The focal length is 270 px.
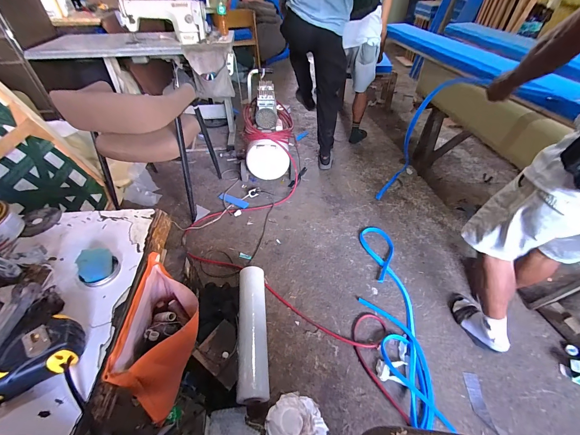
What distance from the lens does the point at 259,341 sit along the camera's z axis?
3.348 ft

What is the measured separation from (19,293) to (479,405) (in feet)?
4.146

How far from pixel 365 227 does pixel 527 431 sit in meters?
0.991

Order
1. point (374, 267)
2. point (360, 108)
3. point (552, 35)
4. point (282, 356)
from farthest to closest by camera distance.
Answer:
point (360, 108)
point (374, 267)
point (282, 356)
point (552, 35)

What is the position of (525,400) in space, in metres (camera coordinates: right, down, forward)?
(0.817, 0.634, 0.929)

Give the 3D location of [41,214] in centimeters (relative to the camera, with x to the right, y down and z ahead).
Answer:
(-48.5, -0.6, 52.2)

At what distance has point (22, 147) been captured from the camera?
1.292 meters

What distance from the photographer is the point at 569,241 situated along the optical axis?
0.771m

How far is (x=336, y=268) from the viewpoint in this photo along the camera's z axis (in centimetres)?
135.2

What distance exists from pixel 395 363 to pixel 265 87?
161.1 centimetres

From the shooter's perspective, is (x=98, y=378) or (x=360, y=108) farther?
(x=360, y=108)

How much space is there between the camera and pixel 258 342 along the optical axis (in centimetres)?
101.4

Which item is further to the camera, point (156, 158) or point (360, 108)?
point (360, 108)

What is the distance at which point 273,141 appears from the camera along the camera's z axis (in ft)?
5.413

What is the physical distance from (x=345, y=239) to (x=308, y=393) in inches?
30.38

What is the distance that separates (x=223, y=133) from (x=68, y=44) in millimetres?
1270

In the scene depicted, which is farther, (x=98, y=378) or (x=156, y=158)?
(x=156, y=158)

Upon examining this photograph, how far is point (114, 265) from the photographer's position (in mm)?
430

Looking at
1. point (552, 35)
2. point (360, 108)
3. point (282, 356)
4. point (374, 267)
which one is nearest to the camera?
point (552, 35)

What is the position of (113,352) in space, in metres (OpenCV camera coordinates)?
(-0.229, 0.175, 0.346)

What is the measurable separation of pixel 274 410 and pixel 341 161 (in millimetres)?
1667

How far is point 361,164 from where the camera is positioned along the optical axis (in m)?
2.048

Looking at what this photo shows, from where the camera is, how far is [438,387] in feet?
3.164
